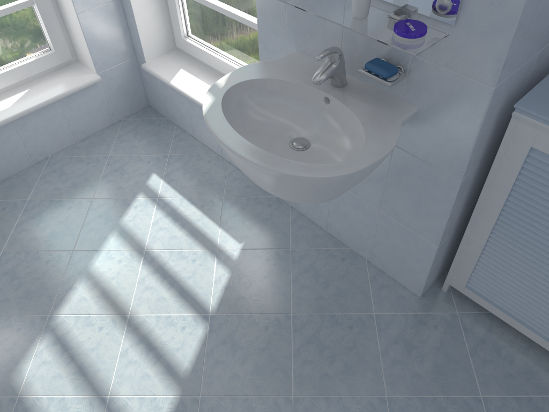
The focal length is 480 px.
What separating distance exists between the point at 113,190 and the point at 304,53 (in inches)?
50.9

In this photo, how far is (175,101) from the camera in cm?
266

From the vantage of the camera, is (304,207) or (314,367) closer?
(314,367)

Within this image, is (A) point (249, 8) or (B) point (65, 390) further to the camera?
(A) point (249, 8)

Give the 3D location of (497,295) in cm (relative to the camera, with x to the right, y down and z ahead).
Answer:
(83, 33, 178)

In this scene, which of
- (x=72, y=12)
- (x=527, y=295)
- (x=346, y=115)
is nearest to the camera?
(x=346, y=115)

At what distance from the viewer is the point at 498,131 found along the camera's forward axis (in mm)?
1480

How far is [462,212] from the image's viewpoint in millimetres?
1715

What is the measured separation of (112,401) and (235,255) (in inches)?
30.0

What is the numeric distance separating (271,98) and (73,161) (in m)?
1.48

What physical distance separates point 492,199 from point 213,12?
1557 millimetres

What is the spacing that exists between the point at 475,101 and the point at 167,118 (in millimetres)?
1982

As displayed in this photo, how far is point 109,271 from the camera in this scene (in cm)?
210

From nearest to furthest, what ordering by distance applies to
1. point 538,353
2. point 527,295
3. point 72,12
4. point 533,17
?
point 533,17 < point 527,295 < point 538,353 < point 72,12

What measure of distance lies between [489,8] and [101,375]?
1.73 meters

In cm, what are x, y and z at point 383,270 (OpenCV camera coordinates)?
(47, 28, 205)

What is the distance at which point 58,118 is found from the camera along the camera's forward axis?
2.57m

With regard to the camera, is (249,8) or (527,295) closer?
(527,295)

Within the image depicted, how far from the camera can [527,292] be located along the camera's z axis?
1.66m

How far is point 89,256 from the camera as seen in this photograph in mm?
2160

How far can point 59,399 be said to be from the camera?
172cm

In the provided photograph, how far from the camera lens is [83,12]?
2374 mm

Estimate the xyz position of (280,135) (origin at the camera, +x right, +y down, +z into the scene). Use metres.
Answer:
(0.02, -0.23, 1.59)
